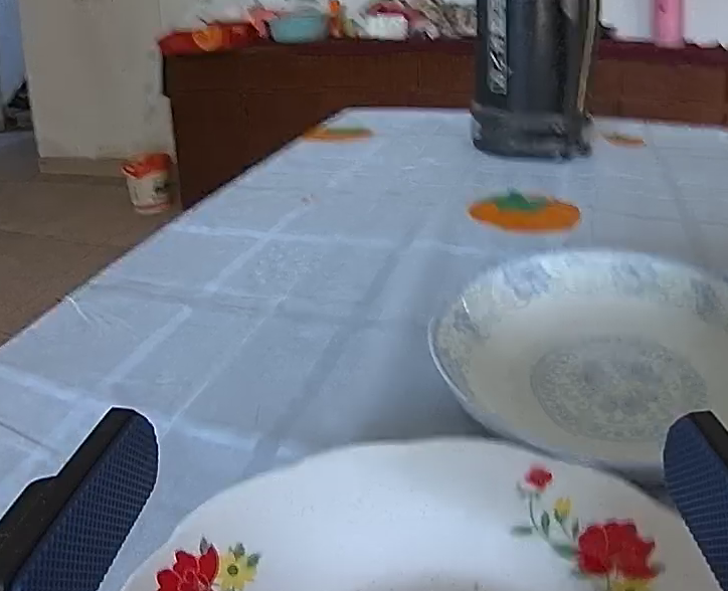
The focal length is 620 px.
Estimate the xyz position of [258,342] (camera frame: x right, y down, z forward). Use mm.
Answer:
(-57, 26, 331)

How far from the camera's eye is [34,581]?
0.222 ft

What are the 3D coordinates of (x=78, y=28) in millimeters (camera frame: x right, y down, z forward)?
(-1758, -1560, 3206)

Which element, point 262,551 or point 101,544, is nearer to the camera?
point 101,544

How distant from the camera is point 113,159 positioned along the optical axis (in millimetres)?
3513

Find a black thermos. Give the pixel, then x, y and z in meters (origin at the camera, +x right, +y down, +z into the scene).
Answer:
(533,8), at (0.163, -0.277, 0.538)

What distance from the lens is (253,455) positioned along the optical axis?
0.827ft

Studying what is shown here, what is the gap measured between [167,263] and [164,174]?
2765 millimetres

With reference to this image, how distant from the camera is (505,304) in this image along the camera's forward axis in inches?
12.53

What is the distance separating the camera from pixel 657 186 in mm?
518

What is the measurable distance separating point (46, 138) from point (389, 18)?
260.1 cm

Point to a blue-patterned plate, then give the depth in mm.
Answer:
(618, 350), 289 mm

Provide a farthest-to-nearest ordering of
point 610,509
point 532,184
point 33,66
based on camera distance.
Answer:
1. point 33,66
2. point 532,184
3. point 610,509

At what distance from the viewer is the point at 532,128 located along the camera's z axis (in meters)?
0.588

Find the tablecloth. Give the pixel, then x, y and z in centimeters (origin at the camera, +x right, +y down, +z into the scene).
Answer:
(241, 289), at (-7.7, -0.3, 38.8)

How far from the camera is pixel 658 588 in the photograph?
0.154 metres

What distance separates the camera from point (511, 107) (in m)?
0.591

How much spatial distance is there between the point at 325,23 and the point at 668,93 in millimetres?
1500

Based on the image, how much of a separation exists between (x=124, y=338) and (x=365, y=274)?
15.6 cm

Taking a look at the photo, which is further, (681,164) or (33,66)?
(33,66)
